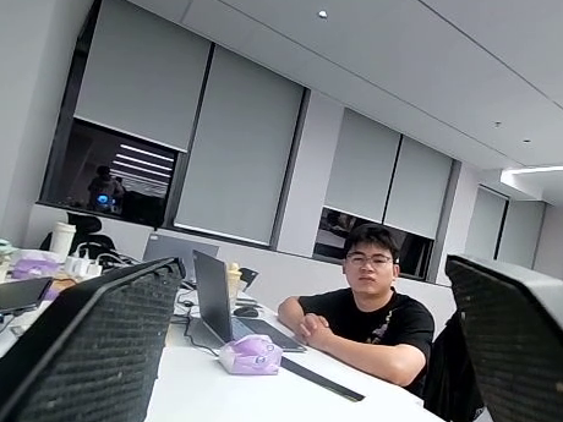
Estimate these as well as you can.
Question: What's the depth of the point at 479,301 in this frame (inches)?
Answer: Around 3.0 in.

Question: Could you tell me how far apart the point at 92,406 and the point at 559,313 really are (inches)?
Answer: The distance is about 3.1 in.

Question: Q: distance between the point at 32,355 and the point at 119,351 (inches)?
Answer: I'd say 0.7 in.

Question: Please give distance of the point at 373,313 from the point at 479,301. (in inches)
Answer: Close to 47.2 in.

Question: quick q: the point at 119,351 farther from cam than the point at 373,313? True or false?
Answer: False

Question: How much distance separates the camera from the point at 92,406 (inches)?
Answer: The depth is 2.4 in.

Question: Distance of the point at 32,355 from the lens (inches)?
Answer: 2.1 in.

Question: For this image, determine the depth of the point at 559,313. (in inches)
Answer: Maybe 2.2 in.

